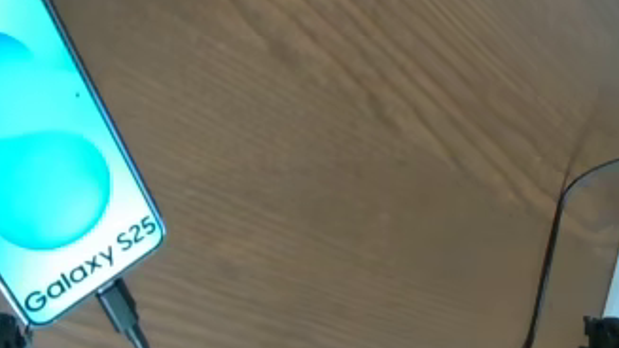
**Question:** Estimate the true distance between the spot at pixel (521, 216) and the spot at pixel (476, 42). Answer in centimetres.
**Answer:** Straight line: 15.6 cm.

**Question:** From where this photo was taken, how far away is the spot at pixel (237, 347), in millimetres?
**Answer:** I'd estimate 337 mm.

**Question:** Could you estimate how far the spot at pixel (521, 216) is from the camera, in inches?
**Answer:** The camera is 20.0 in from the spot at pixel (521, 216).

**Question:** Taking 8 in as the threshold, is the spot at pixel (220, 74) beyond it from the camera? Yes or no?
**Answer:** yes

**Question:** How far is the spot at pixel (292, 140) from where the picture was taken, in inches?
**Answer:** 13.5 in, roughly.

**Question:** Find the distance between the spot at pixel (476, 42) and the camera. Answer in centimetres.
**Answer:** That's 43.8 cm.

